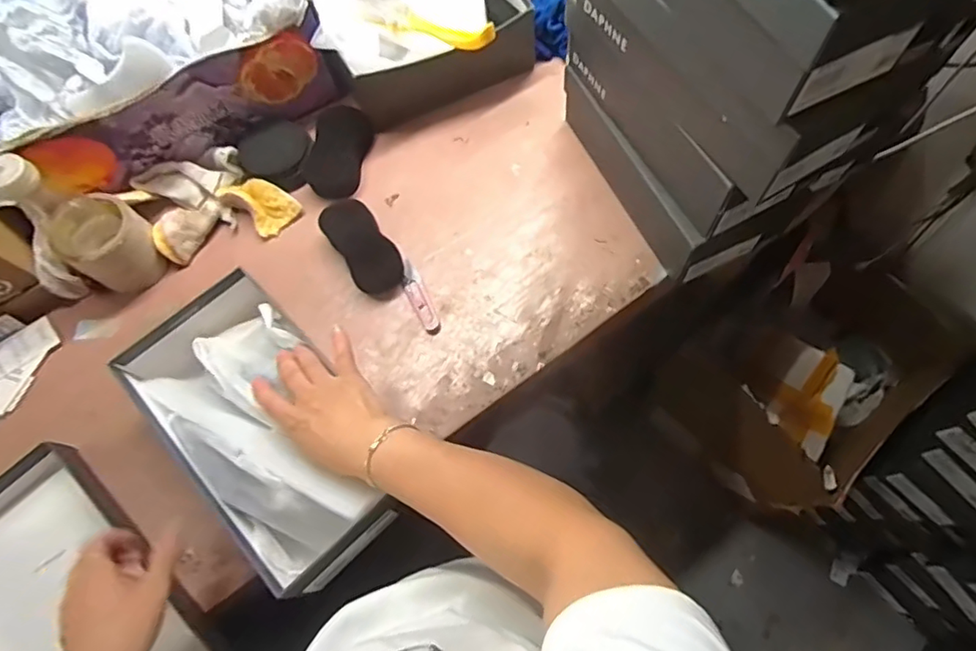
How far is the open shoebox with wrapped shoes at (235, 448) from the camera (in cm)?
55.6
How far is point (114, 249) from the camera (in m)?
0.61
